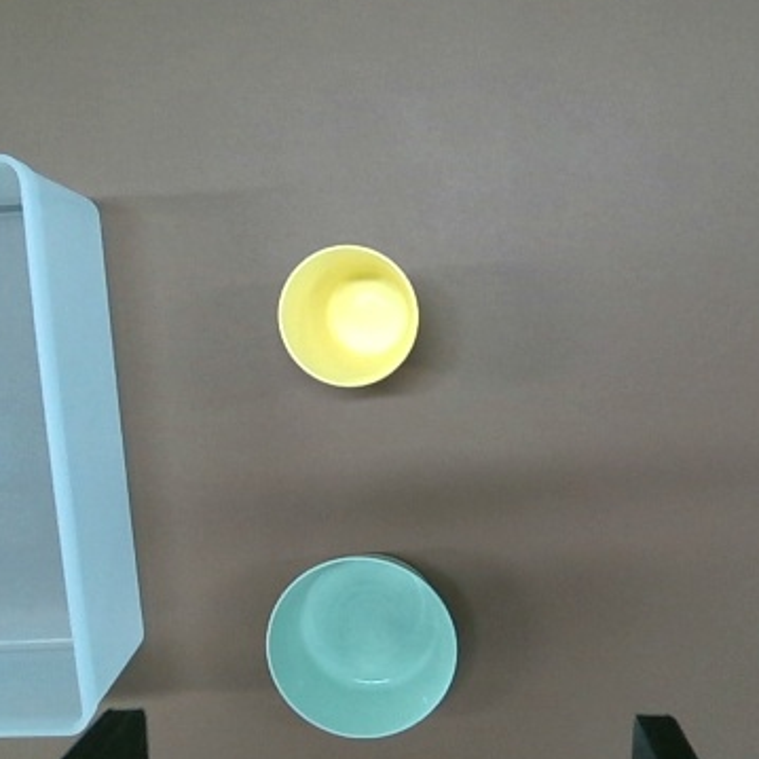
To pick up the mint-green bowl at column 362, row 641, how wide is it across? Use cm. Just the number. 12.3
